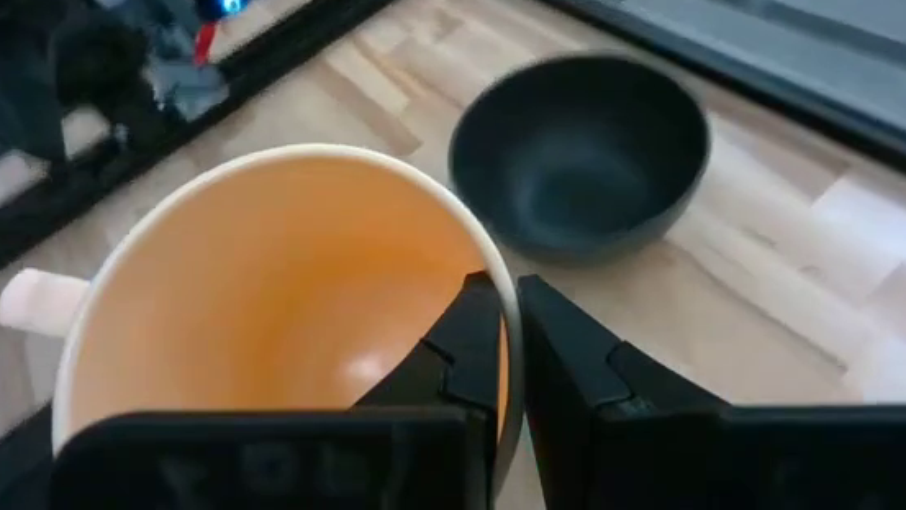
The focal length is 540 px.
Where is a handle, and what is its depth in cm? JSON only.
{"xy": [36, 300], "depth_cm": 11.2}
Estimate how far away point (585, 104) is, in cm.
36.1
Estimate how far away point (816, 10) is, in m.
1.628
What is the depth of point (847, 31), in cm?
155.0
